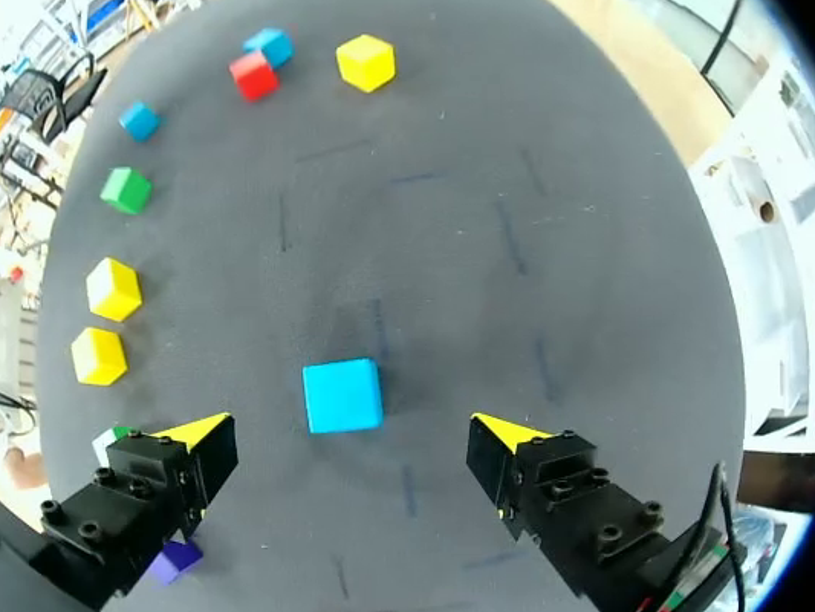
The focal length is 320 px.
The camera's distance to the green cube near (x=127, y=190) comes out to 20 centimetres.
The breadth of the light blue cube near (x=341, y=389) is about 3 centimetres.
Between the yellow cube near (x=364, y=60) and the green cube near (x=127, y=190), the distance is 21 centimetres.
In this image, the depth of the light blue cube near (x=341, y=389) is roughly 14 centimetres.
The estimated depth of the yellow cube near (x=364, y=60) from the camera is 18 centimetres.
